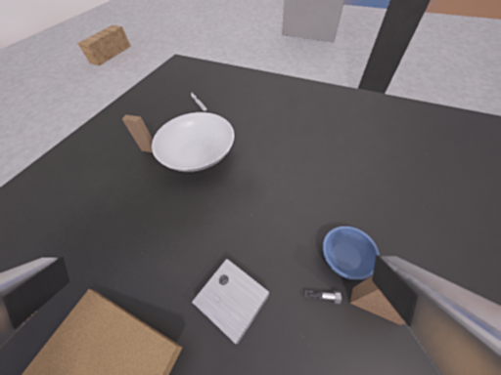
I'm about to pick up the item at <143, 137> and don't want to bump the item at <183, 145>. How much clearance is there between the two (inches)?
0.5 in
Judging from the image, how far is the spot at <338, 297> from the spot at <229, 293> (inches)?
6.5 in
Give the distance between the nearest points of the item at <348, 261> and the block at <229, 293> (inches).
4.2 in
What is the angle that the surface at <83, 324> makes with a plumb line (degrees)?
78°
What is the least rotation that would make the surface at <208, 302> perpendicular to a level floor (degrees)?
90°
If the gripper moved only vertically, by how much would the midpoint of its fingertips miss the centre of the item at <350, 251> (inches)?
7.7 in
